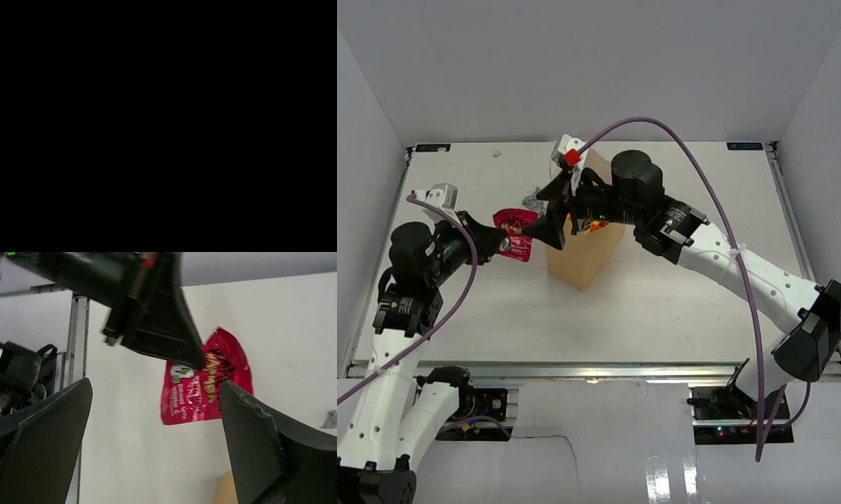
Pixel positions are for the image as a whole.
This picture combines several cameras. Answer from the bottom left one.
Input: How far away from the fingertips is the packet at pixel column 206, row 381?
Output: 0.128 m
